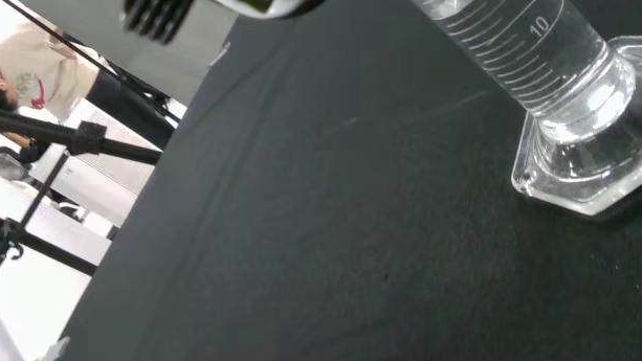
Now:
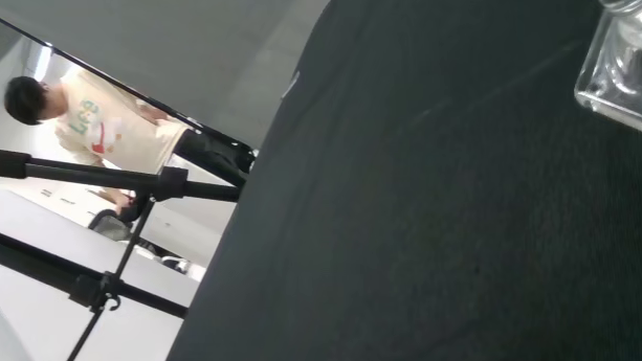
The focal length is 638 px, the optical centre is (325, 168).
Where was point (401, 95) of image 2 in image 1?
[332, 97]
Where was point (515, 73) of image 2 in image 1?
[436, 104]
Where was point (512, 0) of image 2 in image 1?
[441, 33]
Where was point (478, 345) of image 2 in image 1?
[378, 341]
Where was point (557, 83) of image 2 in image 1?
[469, 123]
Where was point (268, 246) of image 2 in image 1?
[187, 218]
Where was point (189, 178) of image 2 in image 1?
[106, 135]
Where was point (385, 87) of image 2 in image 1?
[318, 84]
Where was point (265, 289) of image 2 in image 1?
[182, 261]
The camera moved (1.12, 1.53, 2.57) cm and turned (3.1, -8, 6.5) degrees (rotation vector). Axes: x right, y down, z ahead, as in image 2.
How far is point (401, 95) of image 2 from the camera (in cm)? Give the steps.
In image 1: (332, 97)
Lens distortion: small
Without the rotation = (332, 97) rotated by (-3.1, 8, -6.5) degrees = (415, 126)
Shift in y = 126 - 95 = 31 px
Pixels from centre = 126 - 168 = -42 px
Depth = (focal length * move down - pixels from centre * move ahead) / shift = (638 * 1.53 - (-42) * 2.57) / 31 = (976.14 - (-107.94)) / 31 = 1084.08 / 31 = 35.0 cm
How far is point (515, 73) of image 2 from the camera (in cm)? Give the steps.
In image 1: (436, 104)
Lens distortion: small
Without the rotation = (436, 104) rotated by (-3.1, 8, -6.5) degrees = (523, 119)
Shift in y = 119 - 73 = 46 px
Pixels from centre = 119 - 168 = -49 px
Depth = (focal length * move down - pixels from centre * move ahead) / shift = (638 * 1.53 - (-49) * 2.57) / 46 = (976.14 - (-125.93)) / 46 = 1102.07 / 46 = 24.0 cm
